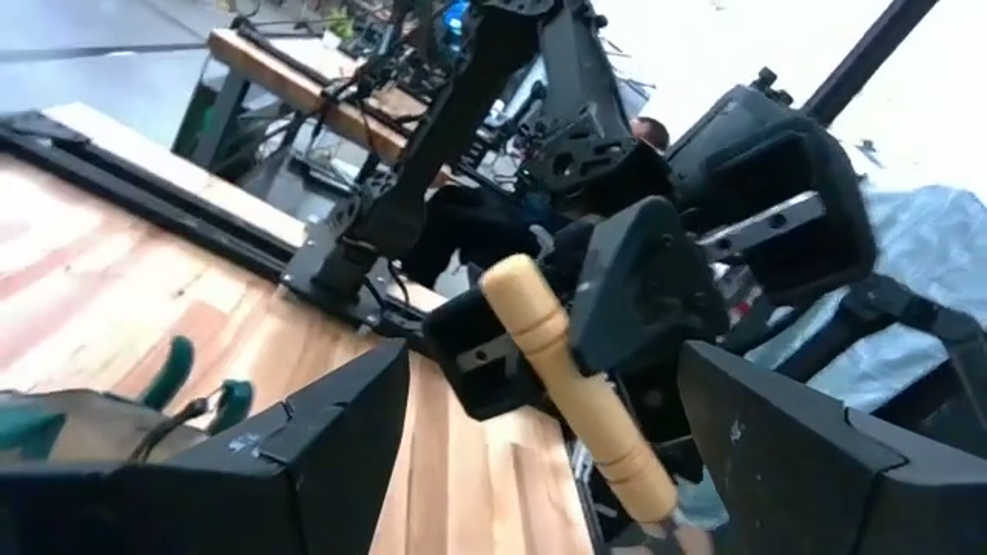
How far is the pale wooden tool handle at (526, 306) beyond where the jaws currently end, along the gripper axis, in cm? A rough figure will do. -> 4 cm
